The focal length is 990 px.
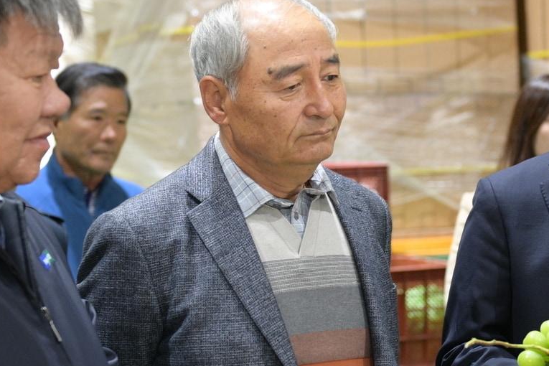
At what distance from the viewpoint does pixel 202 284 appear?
1.75 meters

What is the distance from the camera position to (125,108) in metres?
3.69

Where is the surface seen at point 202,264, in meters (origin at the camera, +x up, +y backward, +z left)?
(-0.14, -1.77, 0.13)

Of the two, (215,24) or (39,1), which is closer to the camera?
(39,1)

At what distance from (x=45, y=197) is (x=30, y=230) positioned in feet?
6.59

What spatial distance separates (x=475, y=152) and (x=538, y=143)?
140cm

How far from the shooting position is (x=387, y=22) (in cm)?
480

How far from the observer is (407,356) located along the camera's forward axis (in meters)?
3.19

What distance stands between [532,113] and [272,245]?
1.97 metres

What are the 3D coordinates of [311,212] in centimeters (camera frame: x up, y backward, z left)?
(-6, -190, -7)

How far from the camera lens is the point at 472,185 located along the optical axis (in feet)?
16.2

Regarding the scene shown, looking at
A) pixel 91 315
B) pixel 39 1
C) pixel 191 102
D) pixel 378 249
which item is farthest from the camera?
pixel 191 102

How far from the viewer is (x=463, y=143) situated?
4.92 metres

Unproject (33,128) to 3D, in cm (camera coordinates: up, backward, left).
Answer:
(7, -136, 32)

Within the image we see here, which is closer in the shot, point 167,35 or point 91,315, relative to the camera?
point 91,315

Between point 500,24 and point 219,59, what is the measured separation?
3.41m

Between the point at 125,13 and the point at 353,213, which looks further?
the point at 125,13

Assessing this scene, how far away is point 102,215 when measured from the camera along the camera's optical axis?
181 cm

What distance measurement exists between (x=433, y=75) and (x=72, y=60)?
6.87 ft

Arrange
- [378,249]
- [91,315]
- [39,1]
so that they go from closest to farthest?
[39,1], [91,315], [378,249]

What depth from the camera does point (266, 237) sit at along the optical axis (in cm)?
184

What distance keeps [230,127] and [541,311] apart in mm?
679

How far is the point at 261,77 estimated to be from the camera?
1821 millimetres
